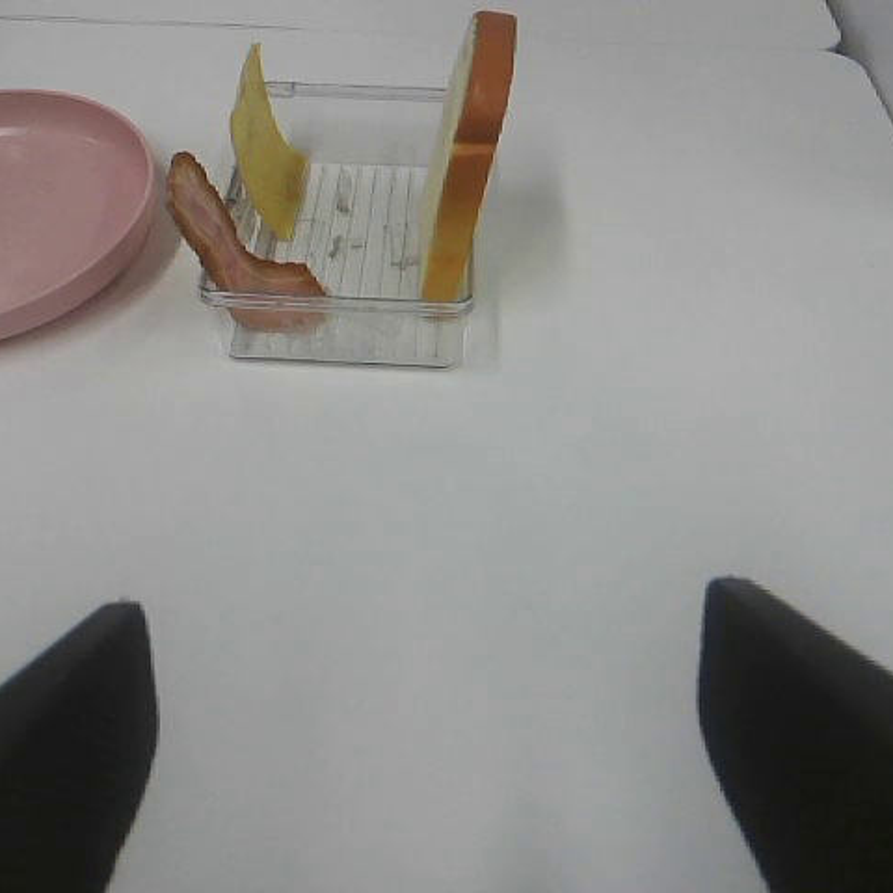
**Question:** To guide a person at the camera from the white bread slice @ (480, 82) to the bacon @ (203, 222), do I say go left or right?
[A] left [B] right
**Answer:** [A] left

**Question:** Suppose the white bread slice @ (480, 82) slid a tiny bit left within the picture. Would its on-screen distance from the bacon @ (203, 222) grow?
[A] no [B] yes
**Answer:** [A] no

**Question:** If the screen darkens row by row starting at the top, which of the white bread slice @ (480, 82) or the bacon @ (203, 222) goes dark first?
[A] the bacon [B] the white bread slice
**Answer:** [B] the white bread slice

